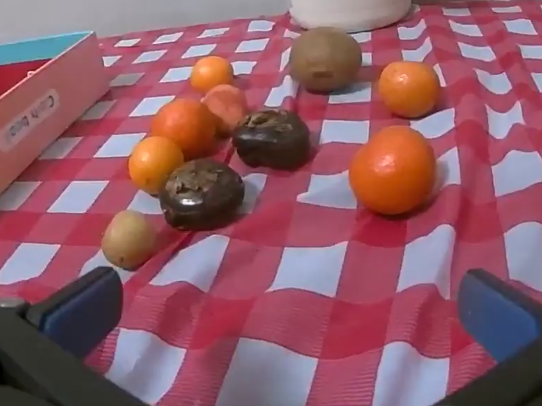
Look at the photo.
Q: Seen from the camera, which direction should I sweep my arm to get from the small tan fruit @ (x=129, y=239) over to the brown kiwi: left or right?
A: right
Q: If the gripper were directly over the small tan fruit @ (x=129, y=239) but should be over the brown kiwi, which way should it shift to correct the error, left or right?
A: right
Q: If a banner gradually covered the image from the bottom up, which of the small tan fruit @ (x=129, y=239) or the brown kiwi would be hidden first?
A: the small tan fruit
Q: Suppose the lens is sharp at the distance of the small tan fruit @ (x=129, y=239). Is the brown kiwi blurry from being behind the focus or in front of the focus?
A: behind the focus
